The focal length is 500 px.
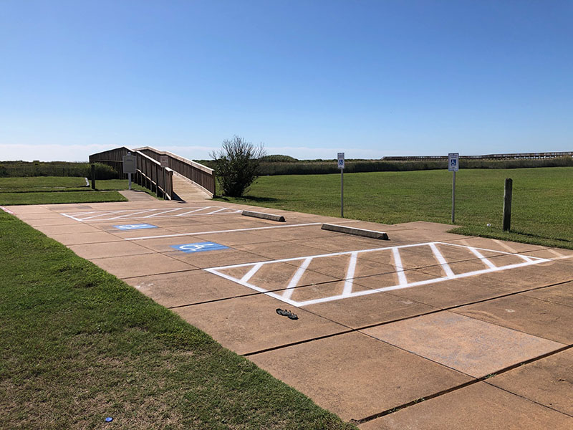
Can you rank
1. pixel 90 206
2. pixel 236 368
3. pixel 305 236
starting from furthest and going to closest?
pixel 90 206, pixel 305 236, pixel 236 368

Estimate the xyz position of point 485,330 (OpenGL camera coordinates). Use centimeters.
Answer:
(218, -126, -545)

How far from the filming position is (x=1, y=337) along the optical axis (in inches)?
191

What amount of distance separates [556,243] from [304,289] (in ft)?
23.6

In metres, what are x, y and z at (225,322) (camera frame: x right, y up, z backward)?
(-0.69, -1.21, -5.61)

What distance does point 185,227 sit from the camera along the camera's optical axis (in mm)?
13922

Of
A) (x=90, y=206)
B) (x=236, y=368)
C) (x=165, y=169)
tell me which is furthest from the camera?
(x=165, y=169)

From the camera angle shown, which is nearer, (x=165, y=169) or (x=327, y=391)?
(x=327, y=391)

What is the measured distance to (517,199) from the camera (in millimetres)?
24031

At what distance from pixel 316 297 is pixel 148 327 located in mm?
2381

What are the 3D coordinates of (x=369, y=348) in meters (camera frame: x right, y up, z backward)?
(0.81, -1.31, -4.89)

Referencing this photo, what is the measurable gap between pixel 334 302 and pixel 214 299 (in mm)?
1571

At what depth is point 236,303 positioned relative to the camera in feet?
21.0

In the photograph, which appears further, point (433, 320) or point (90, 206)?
point (90, 206)

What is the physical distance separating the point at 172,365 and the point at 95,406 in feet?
2.68

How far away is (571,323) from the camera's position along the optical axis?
5.71m

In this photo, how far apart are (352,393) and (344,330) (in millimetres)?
1517

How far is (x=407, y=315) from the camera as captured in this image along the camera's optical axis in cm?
598

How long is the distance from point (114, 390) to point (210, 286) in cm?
342

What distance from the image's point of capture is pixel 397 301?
6598 mm

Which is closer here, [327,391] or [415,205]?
[327,391]

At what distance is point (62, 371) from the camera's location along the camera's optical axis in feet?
13.6

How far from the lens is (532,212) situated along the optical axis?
59.9 ft
